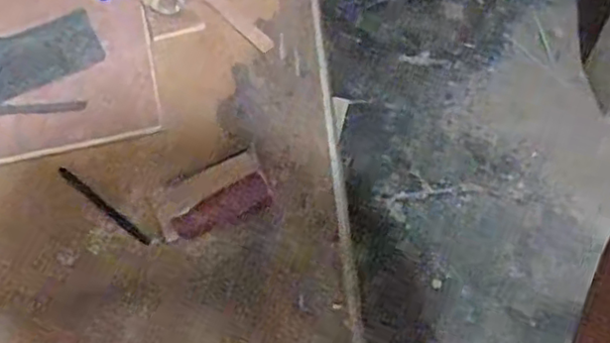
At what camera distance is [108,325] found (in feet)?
1.982

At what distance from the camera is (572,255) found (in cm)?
148.6

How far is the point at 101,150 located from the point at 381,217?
0.998m

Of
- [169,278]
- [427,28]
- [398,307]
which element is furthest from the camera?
[427,28]

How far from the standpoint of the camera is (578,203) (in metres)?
1.560

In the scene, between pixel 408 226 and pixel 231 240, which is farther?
pixel 408 226

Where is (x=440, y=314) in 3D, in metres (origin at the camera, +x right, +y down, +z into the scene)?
(0.317, 0.334, 1.490)

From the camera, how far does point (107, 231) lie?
0.642 metres

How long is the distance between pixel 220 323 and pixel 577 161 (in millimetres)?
1313

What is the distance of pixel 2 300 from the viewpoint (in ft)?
2.030

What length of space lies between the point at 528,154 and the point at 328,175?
1131mm

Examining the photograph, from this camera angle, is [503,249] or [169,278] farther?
[503,249]

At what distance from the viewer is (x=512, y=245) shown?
4.977 feet

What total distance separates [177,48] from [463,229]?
1012 millimetres

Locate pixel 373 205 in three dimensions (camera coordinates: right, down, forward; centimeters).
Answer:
(17.3, 8.6, 161.1)

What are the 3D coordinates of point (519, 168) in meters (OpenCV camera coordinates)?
(0.556, -0.009, 1.636)

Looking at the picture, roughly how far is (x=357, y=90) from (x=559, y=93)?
1.896 feet

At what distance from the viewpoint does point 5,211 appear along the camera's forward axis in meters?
0.660

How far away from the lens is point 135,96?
72.8cm

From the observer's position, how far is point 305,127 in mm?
720

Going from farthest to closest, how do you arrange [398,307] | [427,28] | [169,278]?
[427,28]
[398,307]
[169,278]

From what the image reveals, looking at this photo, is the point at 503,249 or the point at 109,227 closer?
the point at 109,227

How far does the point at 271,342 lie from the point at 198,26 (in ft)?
1.296
